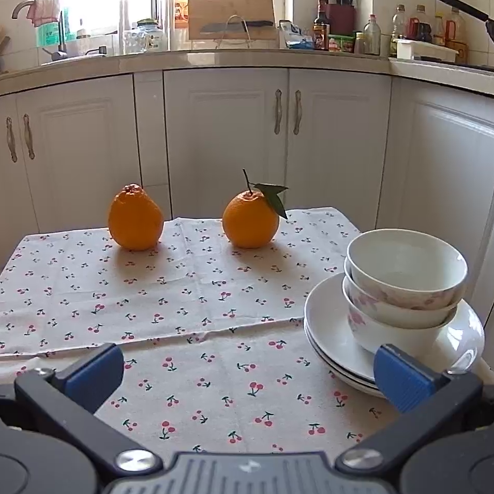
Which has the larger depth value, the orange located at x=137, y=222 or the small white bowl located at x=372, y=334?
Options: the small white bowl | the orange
the orange
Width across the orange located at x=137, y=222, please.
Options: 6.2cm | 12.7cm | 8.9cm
8.9cm
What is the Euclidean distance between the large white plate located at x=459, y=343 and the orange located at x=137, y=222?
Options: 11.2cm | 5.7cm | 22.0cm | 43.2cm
43.2cm
